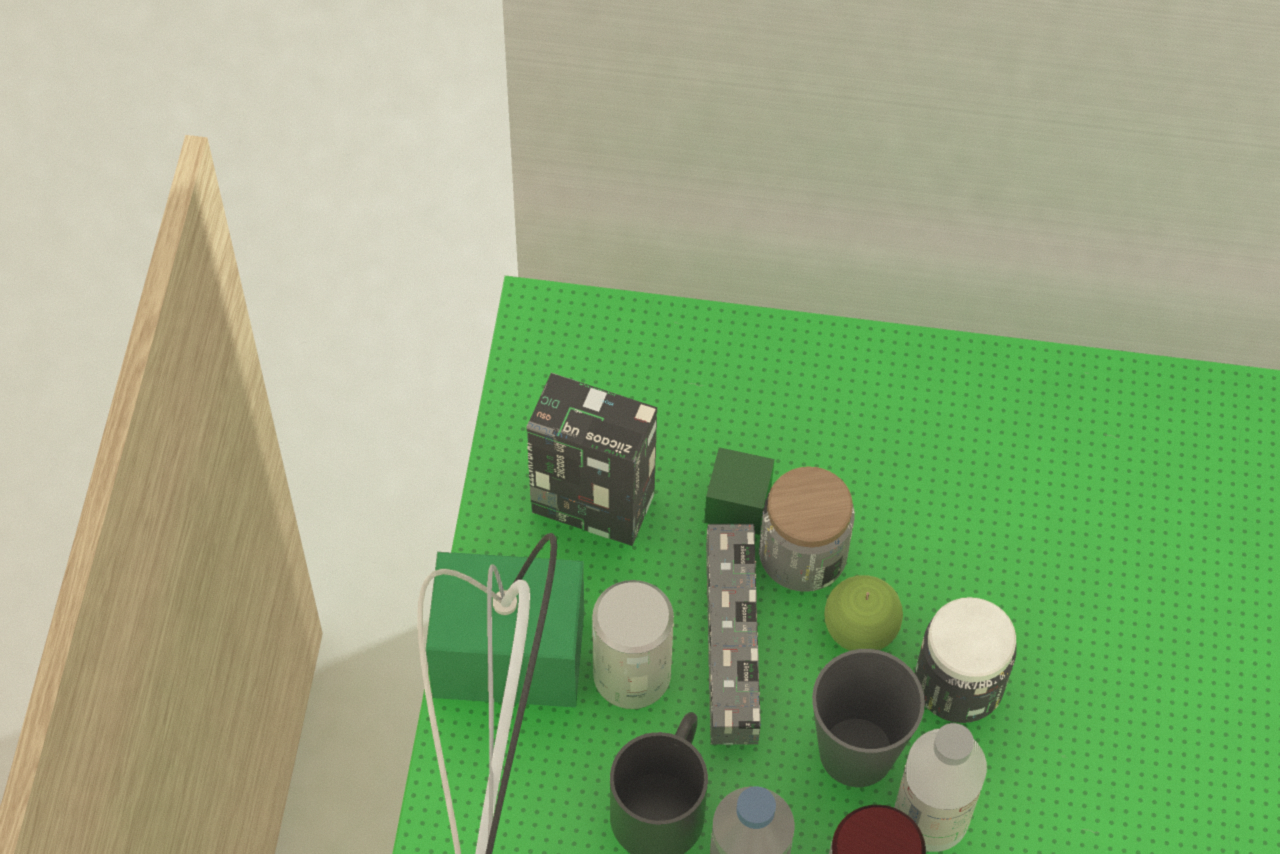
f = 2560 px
[request] Tell me how far into the scene the block at pixel (738, 489) sits, measured from the camera.
[A] 3.13 meters
[B] 2.22 meters
[reply] B
[request] Please identify which of the point at (386, 450) and the cup at pixel (865, 714) is nearest the camera.
[A] the cup at pixel (865, 714)
[B] the point at (386, 450)
[reply] A
[request] Please tell me the depth of the jar at pixel (806, 529) as seen from the camera.
[A] 0.98 meters
[B] 2.15 meters
[reply] B
